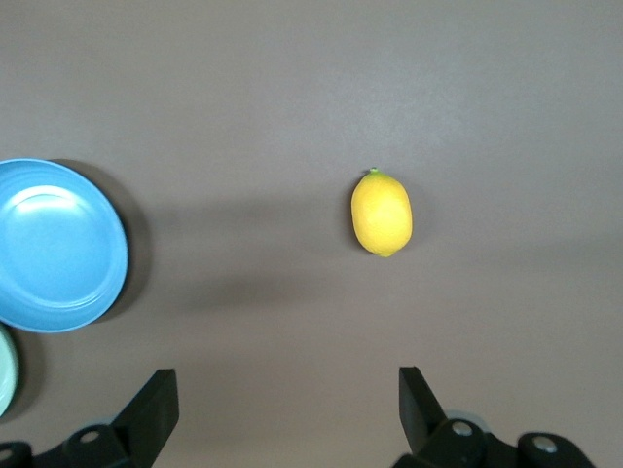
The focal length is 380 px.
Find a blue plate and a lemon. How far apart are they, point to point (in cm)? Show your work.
Blue plate: at (63, 244), depth ~ 43.2 cm
Lemon: at (380, 204), depth ~ 37.1 cm
Offset in the image plane ~ 35.7 cm
Depth offset = 43.2 - 37.1 = 6.1 cm
Distance = sqrt(offset in the image plane**2 + depth offset**2) = sqrt(35.7**2 + 6.1**2) = 36.2 cm
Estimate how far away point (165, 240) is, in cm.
43.6
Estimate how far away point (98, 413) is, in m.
0.48
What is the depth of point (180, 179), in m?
0.42
